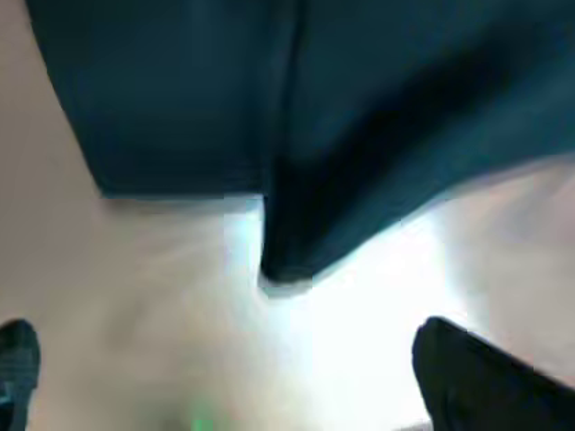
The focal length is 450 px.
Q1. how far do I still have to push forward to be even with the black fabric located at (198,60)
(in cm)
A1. 9.2 centimeters

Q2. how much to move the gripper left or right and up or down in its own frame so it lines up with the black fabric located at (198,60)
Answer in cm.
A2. left 1.0 centimeters; up 4.1 centimeters

